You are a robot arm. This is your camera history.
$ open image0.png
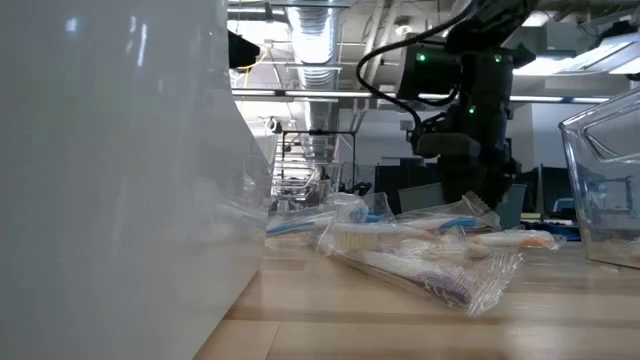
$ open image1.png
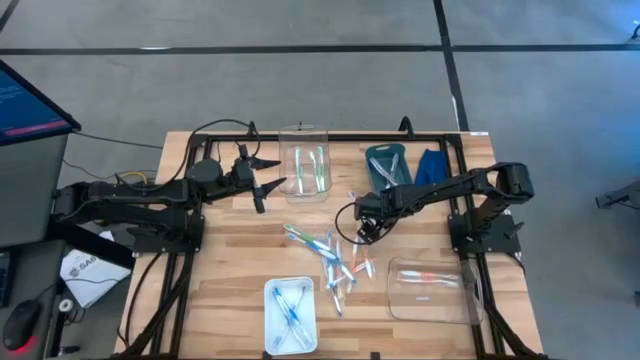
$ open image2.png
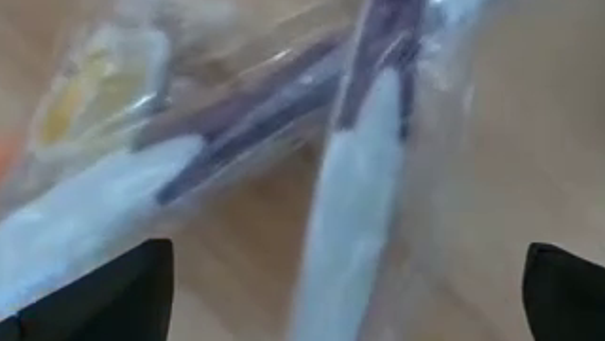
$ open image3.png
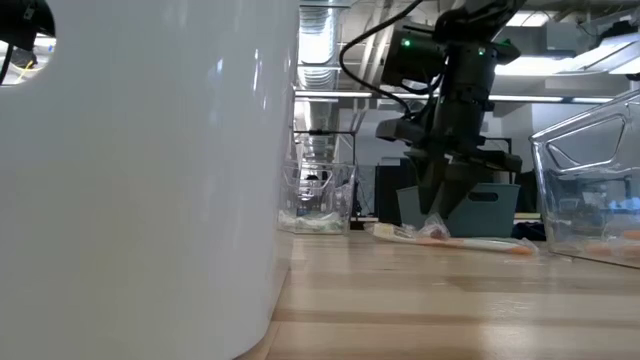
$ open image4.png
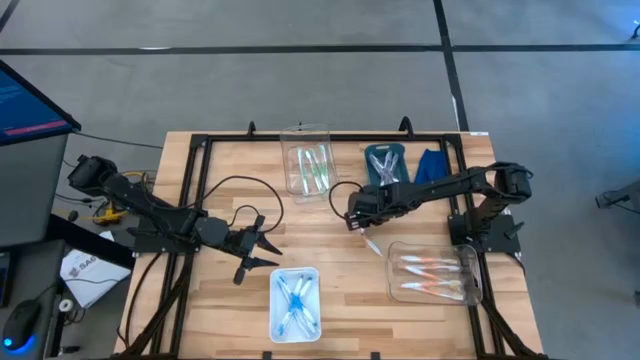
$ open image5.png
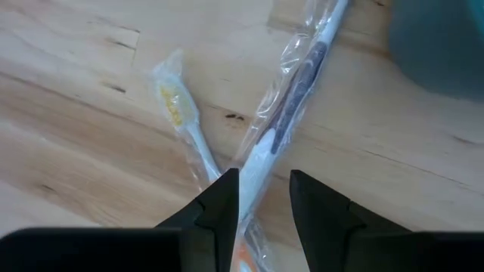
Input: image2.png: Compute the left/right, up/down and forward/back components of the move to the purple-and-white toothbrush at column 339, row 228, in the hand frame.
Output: 0.2 centimetres left, then 0.6 centimetres up, then 0.2 centimetres forward
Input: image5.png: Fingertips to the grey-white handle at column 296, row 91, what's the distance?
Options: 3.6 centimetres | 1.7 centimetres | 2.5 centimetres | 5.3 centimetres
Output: 5.3 centimetres
